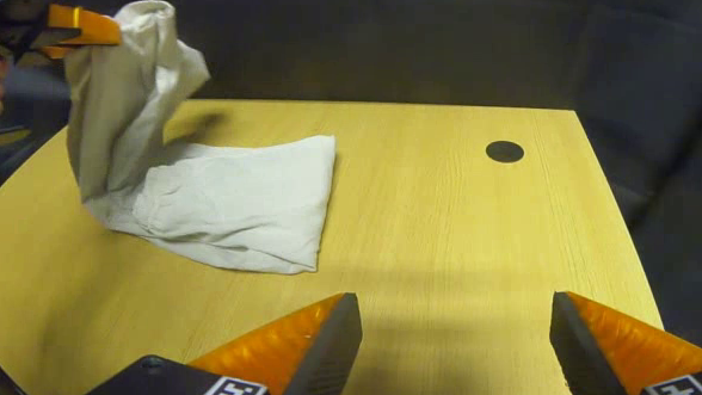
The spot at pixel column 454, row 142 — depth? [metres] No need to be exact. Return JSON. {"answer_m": 0.56}
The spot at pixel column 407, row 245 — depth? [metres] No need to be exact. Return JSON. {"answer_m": 0.43}
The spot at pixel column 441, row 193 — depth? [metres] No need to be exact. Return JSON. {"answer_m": 0.48}
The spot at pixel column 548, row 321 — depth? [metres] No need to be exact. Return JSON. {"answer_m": 0.32}
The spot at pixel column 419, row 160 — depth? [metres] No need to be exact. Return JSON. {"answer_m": 0.54}
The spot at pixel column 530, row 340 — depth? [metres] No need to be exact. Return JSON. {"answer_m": 0.31}
